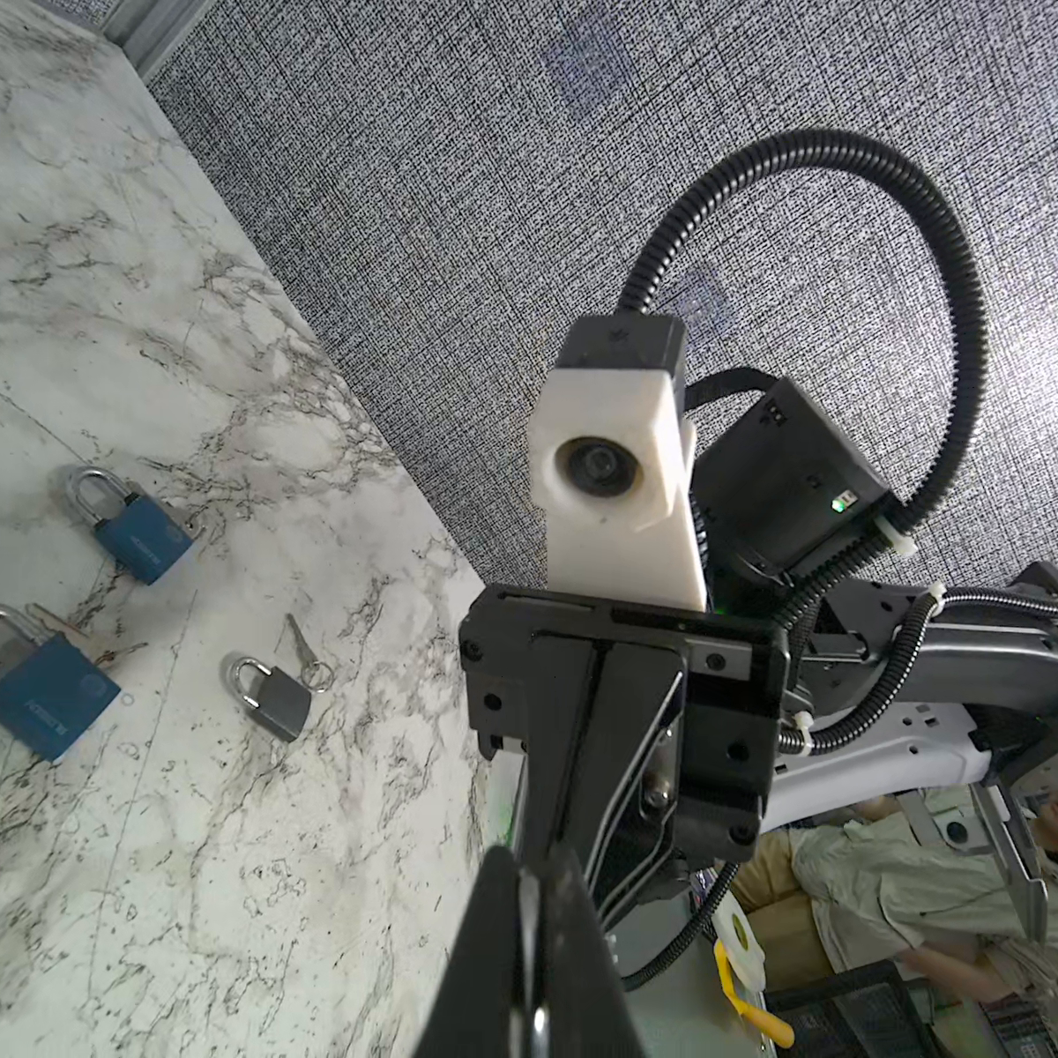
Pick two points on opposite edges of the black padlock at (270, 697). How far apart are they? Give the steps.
Real size ≈ 5.0 cm
Edge pixels: (230, 668), (305, 722)
Size in pixels = √((305 − 230)² + (722 − 668)²) = 92 px
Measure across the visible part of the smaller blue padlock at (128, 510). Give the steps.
Real size ≈ 3.1 cm
Edge pixels: (99, 540), (145, 494)
Size in pixels = √((145 − 99)² + (540 − 494)²) = 65 px
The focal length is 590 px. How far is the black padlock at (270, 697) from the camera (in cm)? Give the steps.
Depth = focal length × real size / size in pixels = 590 × 5.0 / 92 = 32.1 cm
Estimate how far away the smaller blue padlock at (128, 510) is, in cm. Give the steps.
Depth = focal length × real size / size in pixels = 590 × 3.1 / 65 = 28.1 cm
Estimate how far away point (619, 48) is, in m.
0.549
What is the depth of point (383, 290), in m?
0.649
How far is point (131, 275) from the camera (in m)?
0.411
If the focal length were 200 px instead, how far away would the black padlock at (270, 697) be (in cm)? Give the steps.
Depth = focal length × real size / size in pixels = 200 × 5.0 / 92 = 10.9 cm
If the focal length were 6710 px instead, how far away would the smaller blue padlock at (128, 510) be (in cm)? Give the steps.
Depth = focal length × real size / size in pixels = 6710 × 3.1 / 65 = 320.0 cm
